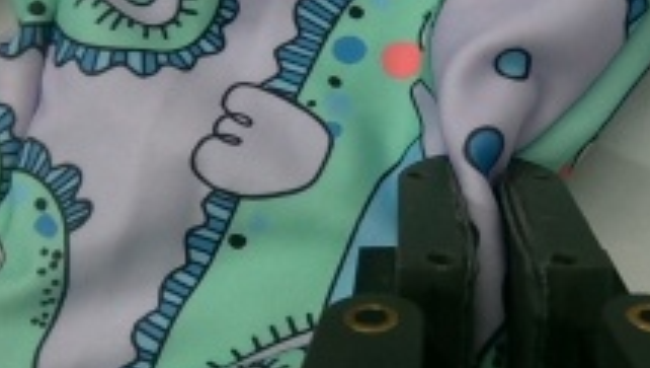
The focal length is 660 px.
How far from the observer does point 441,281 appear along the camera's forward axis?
77 millimetres

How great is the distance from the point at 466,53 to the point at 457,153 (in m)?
0.015

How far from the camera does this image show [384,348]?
0.067 metres

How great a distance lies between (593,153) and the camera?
10.0 cm

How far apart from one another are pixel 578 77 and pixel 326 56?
2.38 inches

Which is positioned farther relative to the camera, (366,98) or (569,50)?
(366,98)

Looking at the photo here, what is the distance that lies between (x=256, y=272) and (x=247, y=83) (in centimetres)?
4.1

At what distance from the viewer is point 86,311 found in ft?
0.448

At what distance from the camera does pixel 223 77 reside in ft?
0.480

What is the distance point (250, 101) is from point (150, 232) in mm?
33

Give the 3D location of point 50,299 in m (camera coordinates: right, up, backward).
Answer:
(-0.053, -0.023, -0.139)

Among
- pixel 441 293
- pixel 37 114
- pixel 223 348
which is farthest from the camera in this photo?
pixel 37 114

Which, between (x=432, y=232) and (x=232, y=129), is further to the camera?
(x=232, y=129)

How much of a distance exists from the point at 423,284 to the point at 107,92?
9.8 cm

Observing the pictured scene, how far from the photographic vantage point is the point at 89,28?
6.09 inches

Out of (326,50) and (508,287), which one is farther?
(326,50)

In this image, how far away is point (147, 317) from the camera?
0.437 ft

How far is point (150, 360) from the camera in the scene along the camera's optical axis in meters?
0.129

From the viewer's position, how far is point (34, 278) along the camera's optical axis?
139 millimetres

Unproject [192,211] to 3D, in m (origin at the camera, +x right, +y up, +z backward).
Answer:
(-0.026, -0.005, -0.137)

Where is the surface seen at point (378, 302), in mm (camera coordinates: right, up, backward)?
(6, -13, -75)

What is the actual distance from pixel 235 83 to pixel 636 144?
0.084 meters

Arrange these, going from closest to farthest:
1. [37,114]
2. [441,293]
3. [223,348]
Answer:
1. [441,293]
2. [223,348]
3. [37,114]
